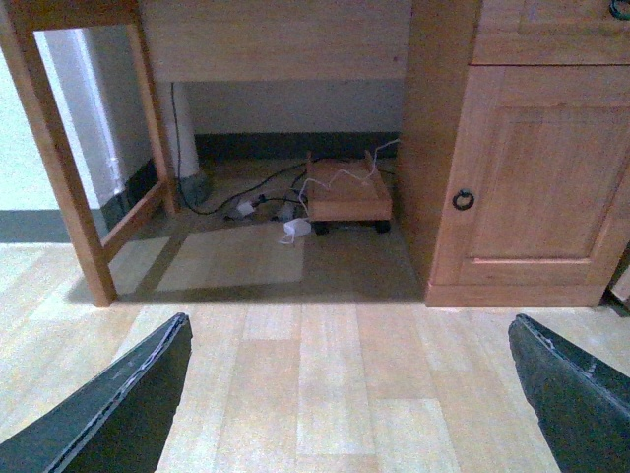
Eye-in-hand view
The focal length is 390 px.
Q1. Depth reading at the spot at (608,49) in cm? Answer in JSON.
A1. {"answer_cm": 63.2}

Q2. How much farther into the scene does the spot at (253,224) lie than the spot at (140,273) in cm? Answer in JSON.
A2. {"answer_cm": 21.5}

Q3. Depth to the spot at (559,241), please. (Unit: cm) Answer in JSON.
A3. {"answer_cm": 82.6}

